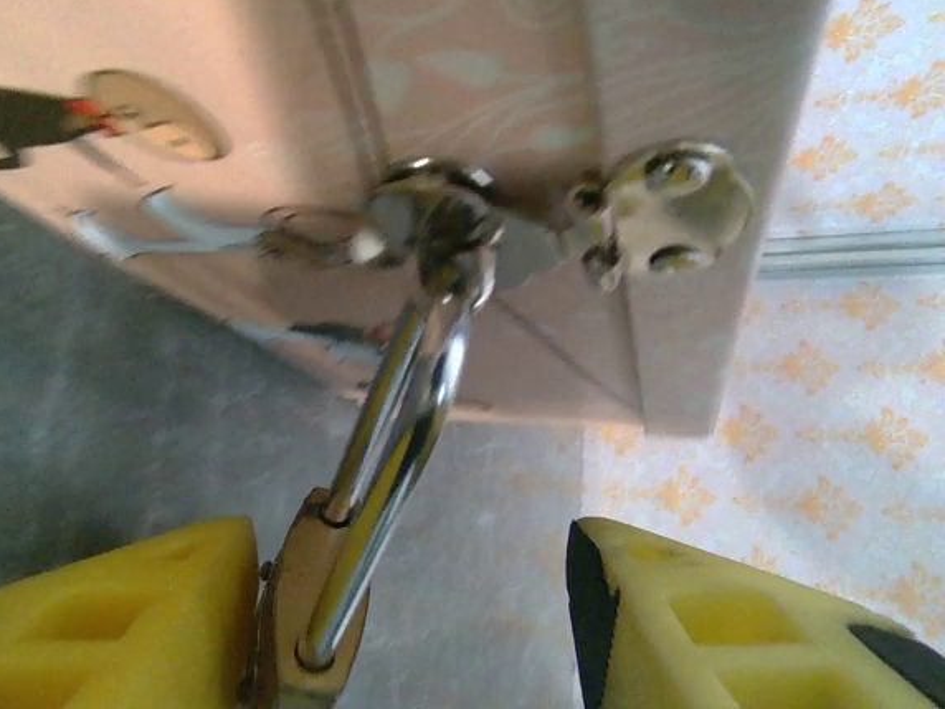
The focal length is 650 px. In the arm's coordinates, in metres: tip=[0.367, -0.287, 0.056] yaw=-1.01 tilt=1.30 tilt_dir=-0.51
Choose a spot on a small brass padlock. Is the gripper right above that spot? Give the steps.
Small brass padlock: at (304, 618)
Going straight down, the gripper lands at: (180, 530)
Gap right in the image ≈ -0.018 m, after correcting for the viewing angle (in raw pixels, the point is right of the landing spot)
Gap up in the image ≈ -0.003 m
Image right, in the arm's axes = (cos(yaw), sin(yaw)) = (cos(-1.01), sin(-1.01)) = (0.532, -0.847)
Image up, in the arm's axes = (-sin(yaw), cos(yaw)) = (0.847, 0.532)
Move = gap right × image right + gap up × image up = -0.018 × (0.532, -0.847) + (-0.003) × (0.847, 0.532) = (-0.012, 0.014) m
Goal = tip + move = (0.367, -0.287) + (-0.012, 0.014) = (0.355, -0.273) m
Length of the move = √((-0.012)² + 0.014²) = 0.018 m
Lined up (within 0.02 m)? 0.018 < 0.02, so yes
